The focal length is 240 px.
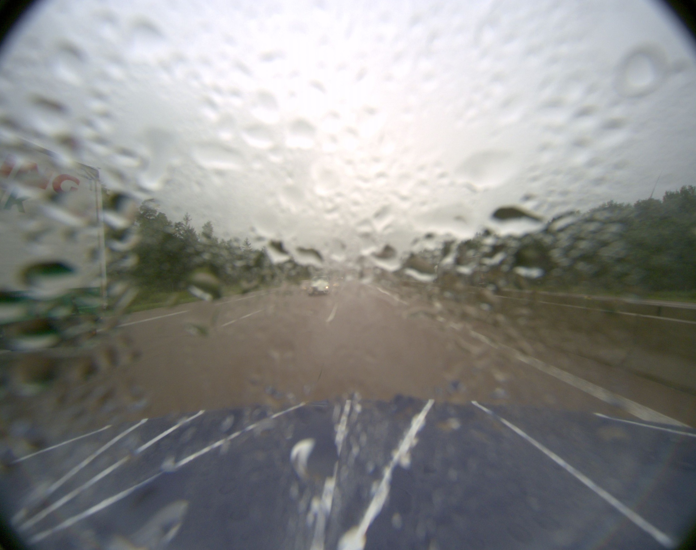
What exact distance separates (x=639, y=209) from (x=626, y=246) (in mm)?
16558

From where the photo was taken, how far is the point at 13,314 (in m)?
3.88

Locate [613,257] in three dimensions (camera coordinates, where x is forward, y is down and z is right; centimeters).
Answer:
(4179, -337, 4519)

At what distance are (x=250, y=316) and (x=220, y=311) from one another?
3122 millimetres

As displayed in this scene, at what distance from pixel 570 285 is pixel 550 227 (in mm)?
19362

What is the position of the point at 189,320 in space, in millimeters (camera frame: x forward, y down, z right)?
(10047, 1751, -6587)

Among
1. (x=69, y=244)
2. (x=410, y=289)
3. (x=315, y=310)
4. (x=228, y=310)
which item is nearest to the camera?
(x=69, y=244)

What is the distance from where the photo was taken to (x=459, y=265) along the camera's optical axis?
3508 centimetres

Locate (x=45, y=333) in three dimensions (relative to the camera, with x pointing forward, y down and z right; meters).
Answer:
(4.18, 0.96, -5.20)

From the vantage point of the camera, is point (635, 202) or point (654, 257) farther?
point (635, 202)

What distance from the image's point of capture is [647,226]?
122 feet

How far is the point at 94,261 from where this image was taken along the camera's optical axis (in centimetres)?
514

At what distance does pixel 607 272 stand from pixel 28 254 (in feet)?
204

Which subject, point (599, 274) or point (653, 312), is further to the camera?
point (599, 274)

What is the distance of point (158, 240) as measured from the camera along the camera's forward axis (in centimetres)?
3514

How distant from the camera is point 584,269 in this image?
45431mm

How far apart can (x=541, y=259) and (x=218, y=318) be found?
69529 millimetres

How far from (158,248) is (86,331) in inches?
1370

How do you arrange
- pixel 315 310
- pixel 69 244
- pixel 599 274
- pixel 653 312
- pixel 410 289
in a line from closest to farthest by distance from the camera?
pixel 69 244 → pixel 653 312 → pixel 315 310 → pixel 410 289 → pixel 599 274

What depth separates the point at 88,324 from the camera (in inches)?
206

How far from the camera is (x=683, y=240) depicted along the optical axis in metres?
36.4

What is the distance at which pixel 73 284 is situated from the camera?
15.6 feet

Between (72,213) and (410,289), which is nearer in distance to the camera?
(72,213)
